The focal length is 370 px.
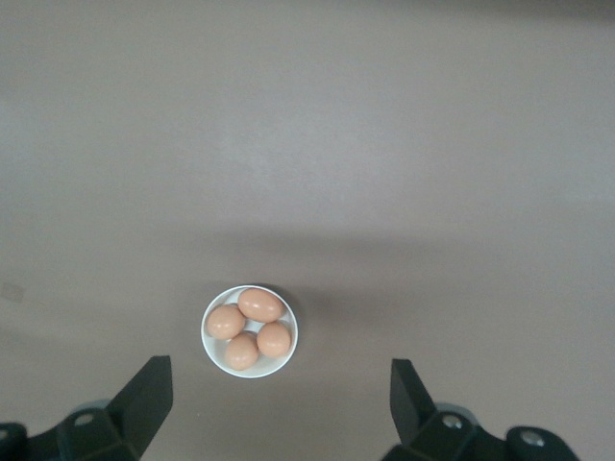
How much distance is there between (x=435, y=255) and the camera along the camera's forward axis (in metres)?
0.49

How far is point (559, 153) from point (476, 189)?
11.6 cm

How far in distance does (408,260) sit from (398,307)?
65 mm

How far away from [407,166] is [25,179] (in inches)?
19.69

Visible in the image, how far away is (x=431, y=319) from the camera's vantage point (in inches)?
19.70

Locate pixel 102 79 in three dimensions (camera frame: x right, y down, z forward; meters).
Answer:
(-0.264, -0.195, 0.469)

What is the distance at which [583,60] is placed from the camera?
18.19 inches

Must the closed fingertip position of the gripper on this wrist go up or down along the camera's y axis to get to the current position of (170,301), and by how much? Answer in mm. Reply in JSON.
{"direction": "down", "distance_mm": 34}

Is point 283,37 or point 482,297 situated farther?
point 482,297

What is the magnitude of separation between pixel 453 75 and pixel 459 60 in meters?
0.02

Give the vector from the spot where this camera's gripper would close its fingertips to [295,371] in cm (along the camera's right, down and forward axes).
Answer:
(-0.9, 13.2, 34.6)

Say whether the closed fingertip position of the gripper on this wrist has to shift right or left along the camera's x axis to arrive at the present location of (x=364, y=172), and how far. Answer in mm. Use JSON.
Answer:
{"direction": "right", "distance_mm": 81}

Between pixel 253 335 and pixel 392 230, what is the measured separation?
0.23m

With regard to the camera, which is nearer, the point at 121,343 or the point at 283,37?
the point at 283,37

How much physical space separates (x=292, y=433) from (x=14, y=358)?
1.309 ft

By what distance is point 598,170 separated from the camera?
18.77 inches

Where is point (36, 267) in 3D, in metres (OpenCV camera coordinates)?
(-0.369, 0.048, 0.497)

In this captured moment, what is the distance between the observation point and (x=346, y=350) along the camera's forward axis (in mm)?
506

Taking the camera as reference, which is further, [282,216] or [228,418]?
[228,418]

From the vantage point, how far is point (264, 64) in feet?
1.53

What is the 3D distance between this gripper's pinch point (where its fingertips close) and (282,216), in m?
0.33

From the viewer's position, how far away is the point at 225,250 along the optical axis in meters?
0.49

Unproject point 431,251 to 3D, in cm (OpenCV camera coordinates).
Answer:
(16.1, 2.5, 49.0)

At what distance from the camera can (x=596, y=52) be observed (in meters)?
0.46

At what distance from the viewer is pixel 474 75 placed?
1.525ft
